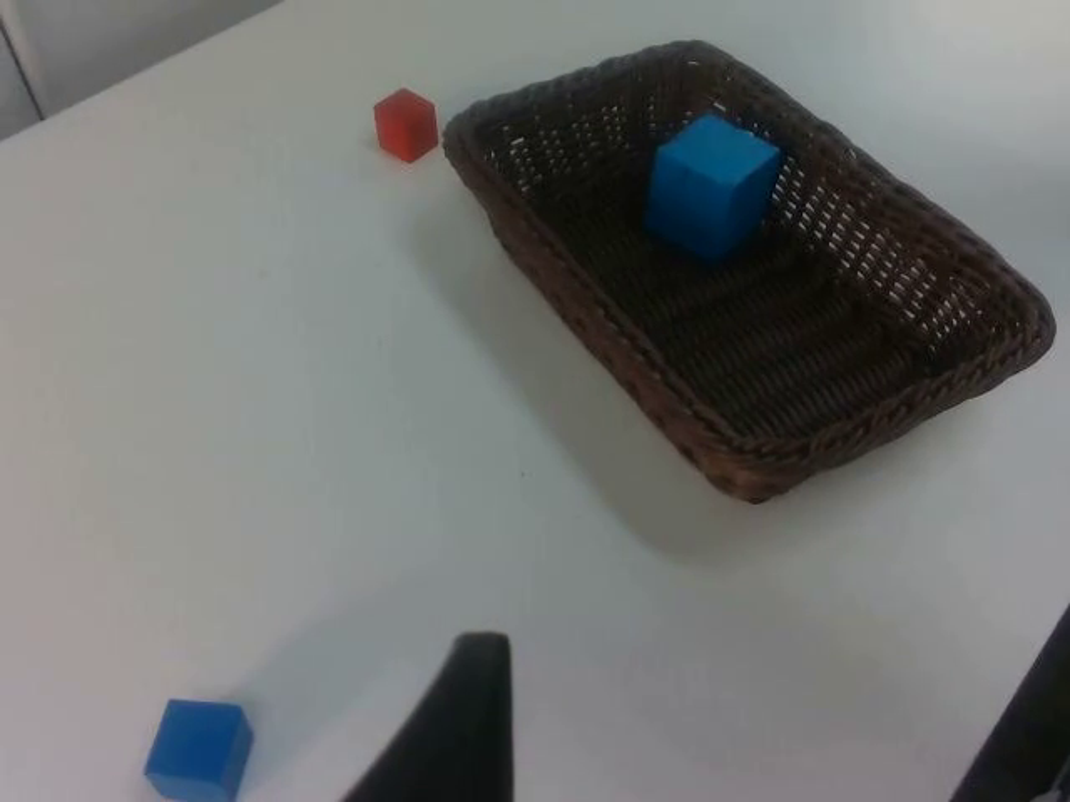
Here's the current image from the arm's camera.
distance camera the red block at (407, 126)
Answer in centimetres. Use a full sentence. The camera is separated from the red block at (407, 126) by 63.5 cm.
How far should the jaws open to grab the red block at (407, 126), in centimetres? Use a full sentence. To grasp the red block at (407, 126), the gripper must open about 3.8 cm.
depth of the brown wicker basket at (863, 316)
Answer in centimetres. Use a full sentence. The estimated depth of the brown wicker basket at (863, 316) from the camera is 54.8 cm.
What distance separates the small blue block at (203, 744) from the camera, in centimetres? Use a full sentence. In this image, the depth of the small blue block at (203, 744) is roughly 38.0 cm.
